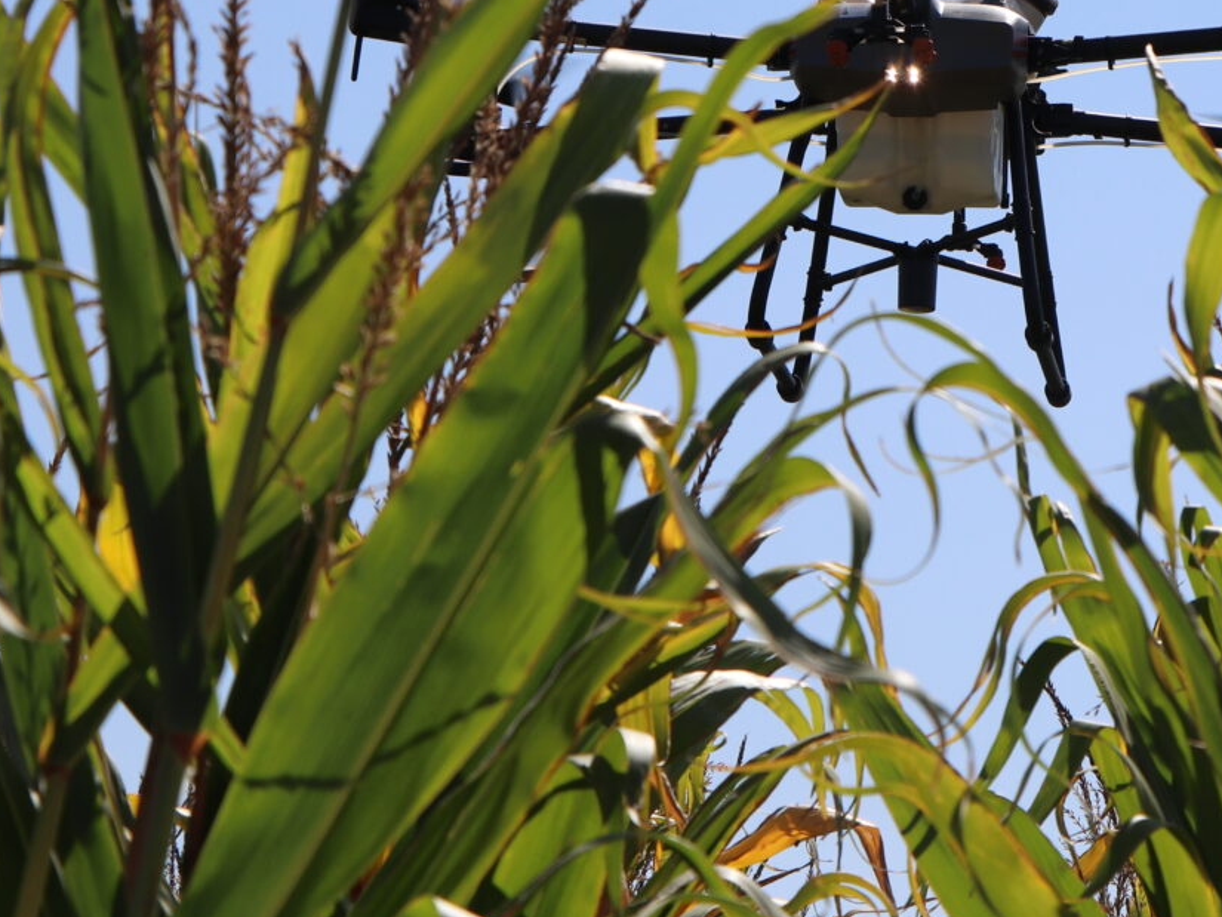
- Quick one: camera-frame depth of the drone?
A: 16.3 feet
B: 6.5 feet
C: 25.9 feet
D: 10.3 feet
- A
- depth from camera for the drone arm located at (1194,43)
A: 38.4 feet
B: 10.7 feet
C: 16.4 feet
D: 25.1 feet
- C
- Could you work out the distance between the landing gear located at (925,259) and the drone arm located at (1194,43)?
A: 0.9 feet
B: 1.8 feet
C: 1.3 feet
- B
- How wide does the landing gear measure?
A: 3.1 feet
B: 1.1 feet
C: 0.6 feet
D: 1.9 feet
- D
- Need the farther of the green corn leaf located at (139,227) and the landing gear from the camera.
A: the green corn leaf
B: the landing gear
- B
